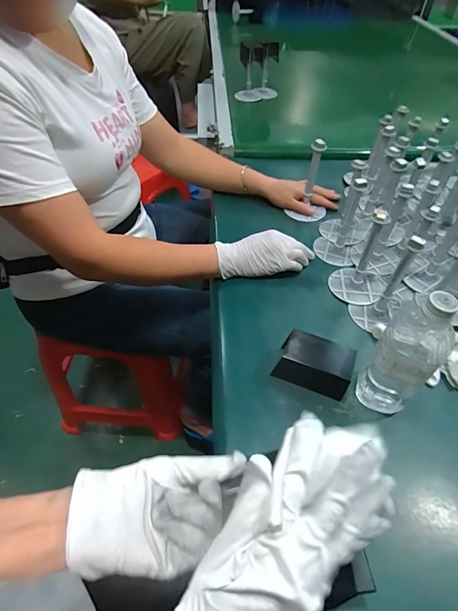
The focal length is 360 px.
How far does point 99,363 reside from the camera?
1.351 meters

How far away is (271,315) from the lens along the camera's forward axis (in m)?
0.615

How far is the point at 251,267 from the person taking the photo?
2.134ft

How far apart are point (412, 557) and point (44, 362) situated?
0.939 meters

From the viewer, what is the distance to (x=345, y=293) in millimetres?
650

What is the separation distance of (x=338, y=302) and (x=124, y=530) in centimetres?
48.3

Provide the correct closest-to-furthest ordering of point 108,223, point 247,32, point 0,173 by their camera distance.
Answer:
1. point 0,173
2. point 108,223
3. point 247,32

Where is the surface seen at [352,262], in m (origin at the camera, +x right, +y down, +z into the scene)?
(0.243, -0.085, 0.710)

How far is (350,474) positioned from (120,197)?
624mm

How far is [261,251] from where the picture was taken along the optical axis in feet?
2.112

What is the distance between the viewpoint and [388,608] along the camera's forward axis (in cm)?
36.2

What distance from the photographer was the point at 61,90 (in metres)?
0.534

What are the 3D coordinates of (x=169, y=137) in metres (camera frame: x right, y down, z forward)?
(-0.137, -0.388, 0.838)

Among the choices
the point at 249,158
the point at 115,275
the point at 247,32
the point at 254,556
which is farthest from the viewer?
the point at 247,32

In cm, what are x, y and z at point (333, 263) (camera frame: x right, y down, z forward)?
(20.4, -8.2, 70.7)

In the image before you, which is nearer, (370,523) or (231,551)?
(231,551)

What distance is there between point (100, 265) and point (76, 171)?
160 millimetres

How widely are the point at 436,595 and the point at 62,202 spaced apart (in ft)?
2.163

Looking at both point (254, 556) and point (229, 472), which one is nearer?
point (254, 556)

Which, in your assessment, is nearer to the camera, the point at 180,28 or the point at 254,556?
the point at 254,556

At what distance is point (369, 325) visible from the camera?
598 mm

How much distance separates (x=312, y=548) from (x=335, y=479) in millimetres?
48

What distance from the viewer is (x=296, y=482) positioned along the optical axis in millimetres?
260
